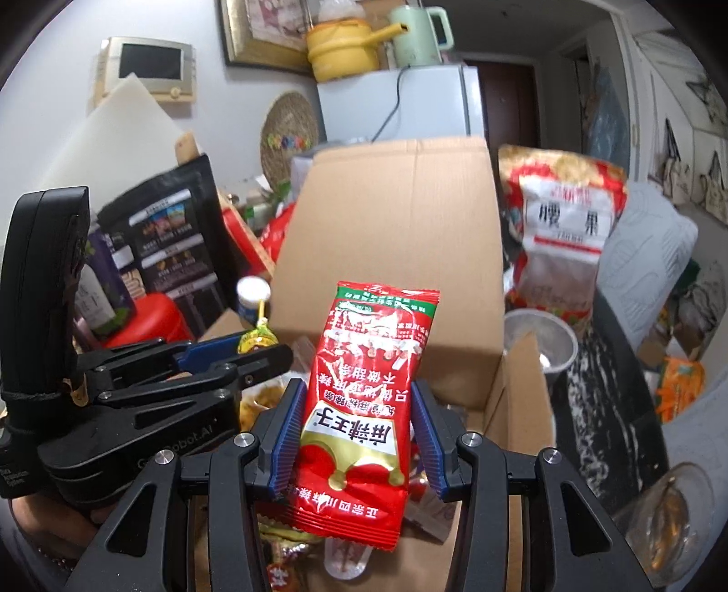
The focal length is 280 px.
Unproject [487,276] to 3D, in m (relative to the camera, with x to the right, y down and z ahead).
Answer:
(0.111, -0.029, 0.222)

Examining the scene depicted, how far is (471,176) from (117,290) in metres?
0.37

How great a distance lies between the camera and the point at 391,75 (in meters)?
0.61

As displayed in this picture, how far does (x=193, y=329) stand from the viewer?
0.986 ft

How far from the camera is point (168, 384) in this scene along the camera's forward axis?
93 millimetres

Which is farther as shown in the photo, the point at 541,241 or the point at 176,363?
the point at 541,241

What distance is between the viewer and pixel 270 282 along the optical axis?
0.31m

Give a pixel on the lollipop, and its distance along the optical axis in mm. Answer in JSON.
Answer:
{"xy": [257, 339], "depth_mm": 158}

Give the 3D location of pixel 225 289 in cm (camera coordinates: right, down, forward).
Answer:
(-15.8, -2.5, 30.6)

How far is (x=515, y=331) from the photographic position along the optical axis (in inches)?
11.54

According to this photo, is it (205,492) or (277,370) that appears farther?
(277,370)

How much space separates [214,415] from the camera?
3.29 inches

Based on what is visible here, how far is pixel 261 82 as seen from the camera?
56.2 cm

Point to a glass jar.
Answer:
(669, 510)

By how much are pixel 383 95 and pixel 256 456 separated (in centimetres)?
91.7

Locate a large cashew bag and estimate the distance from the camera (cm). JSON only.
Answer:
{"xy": [564, 227], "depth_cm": 23.9}

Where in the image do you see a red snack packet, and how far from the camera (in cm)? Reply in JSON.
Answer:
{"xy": [364, 410], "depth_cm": 11.2}

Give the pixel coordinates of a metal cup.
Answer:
[541, 337]

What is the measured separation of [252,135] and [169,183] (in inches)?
19.18

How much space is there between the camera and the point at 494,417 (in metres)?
0.20

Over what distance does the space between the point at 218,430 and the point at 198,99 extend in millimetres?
663
